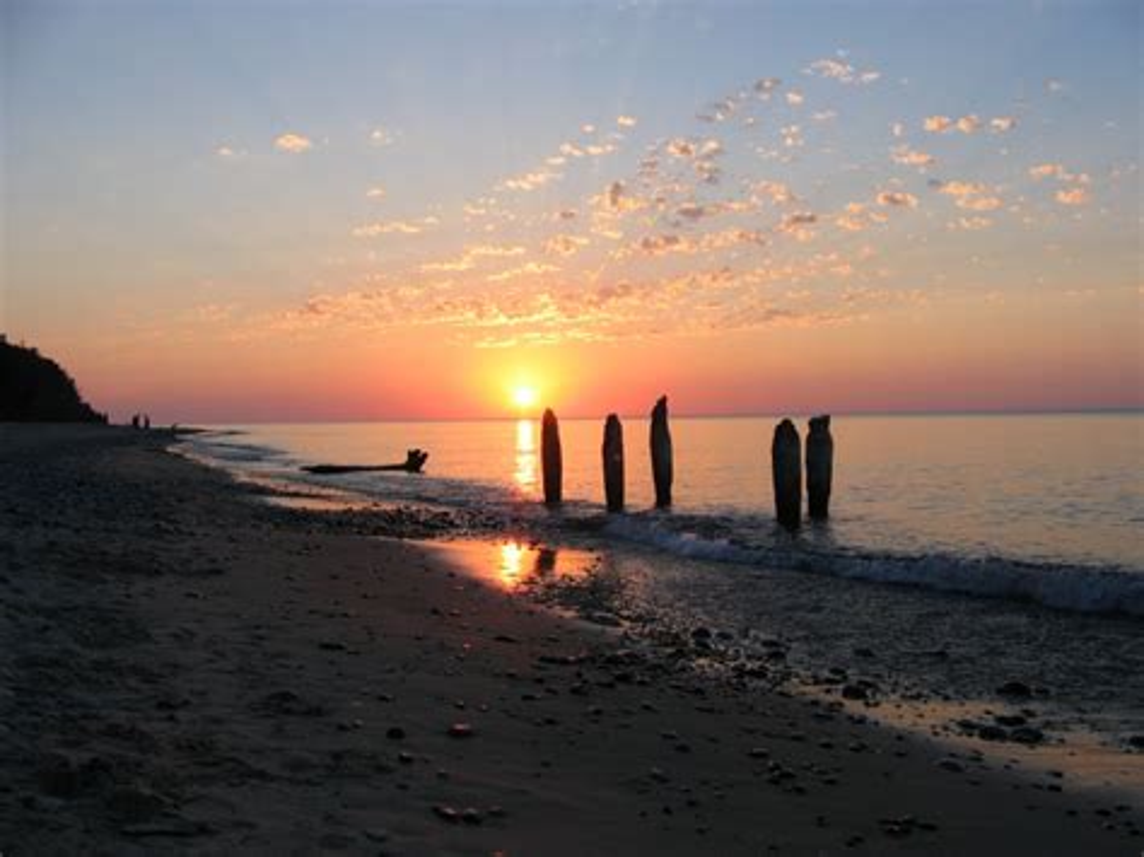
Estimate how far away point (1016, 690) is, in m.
8.469
